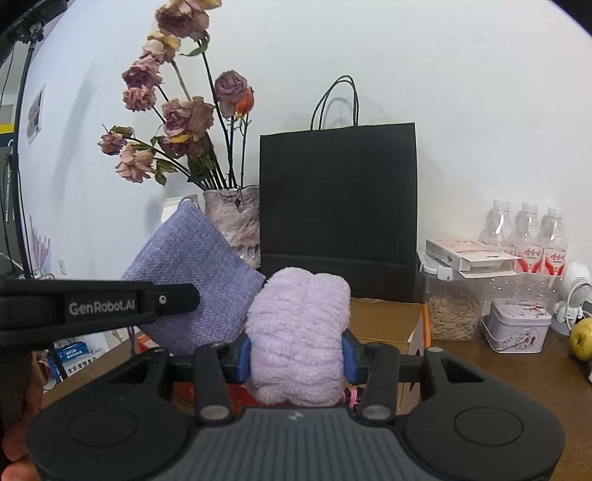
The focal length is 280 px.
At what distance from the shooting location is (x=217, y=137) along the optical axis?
52.5 centimetres

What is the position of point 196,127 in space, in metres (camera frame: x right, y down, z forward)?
(-0.151, -0.209, 0.354)

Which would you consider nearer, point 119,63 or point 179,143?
point 179,143

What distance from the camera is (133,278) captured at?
144 mm

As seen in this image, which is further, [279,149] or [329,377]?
[279,149]

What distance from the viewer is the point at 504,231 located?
0.384 metres

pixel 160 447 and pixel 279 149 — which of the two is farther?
pixel 279 149

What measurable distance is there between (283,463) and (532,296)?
52.4 centimetres

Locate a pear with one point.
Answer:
[583, 339]

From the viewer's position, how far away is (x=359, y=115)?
441 mm

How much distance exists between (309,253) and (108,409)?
1.303ft

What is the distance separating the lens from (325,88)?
445 millimetres

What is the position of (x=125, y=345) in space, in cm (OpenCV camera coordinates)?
(-30.8, 14.1, 40.8)

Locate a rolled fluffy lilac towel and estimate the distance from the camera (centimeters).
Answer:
[300, 333], 11.0 centimeters

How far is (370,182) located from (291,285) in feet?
0.926

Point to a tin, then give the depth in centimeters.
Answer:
[516,326], 30.9 centimeters

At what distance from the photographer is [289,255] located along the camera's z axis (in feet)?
1.479

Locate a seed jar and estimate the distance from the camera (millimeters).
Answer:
(451, 315), 373 millimeters

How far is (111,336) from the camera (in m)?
1.006

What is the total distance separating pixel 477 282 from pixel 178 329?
392mm

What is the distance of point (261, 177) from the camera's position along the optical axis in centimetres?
43.6
